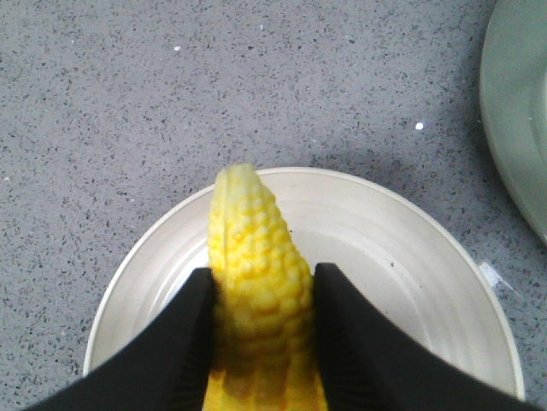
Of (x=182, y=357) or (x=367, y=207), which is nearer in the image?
(x=182, y=357)

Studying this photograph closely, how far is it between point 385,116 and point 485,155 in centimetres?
5.8

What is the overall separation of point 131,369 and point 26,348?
0.208 m

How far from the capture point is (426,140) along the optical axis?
24.3 cm

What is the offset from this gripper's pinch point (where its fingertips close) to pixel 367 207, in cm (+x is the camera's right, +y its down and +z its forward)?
(5.2, -2.0, 9.4)

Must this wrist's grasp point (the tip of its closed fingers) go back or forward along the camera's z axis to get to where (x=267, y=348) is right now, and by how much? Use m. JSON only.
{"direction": "back", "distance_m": 0.018}

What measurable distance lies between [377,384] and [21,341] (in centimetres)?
23.8

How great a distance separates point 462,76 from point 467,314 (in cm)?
13.8

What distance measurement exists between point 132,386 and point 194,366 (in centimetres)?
1.1

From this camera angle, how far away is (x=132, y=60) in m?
0.282

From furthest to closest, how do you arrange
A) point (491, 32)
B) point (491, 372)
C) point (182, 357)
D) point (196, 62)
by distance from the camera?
1. point (196, 62)
2. point (491, 32)
3. point (491, 372)
4. point (182, 357)

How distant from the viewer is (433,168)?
0.238m

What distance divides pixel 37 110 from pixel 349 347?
10.70 inches

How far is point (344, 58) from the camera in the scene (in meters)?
0.265

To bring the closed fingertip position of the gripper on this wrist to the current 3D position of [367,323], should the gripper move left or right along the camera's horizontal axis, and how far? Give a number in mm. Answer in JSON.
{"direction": "right", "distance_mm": 20}

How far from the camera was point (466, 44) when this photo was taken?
0.850 ft

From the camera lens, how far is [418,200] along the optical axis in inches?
9.20

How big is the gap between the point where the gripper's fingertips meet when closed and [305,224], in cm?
10.8

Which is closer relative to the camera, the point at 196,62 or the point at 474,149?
the point at 474,149

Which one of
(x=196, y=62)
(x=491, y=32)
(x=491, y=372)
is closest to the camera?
(x=491, y=372)

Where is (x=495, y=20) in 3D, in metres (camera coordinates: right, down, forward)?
(0.121, -0.087, 0.224)

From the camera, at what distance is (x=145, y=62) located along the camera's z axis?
28.1 cm

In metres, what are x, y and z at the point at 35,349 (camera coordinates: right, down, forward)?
(-0.126, 0.090, 0.236)

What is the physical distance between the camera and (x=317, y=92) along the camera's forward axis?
259 mm

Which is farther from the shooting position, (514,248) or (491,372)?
(514,248)

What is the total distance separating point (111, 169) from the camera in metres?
0.261

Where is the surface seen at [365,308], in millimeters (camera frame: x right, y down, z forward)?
(22, 26, 92)
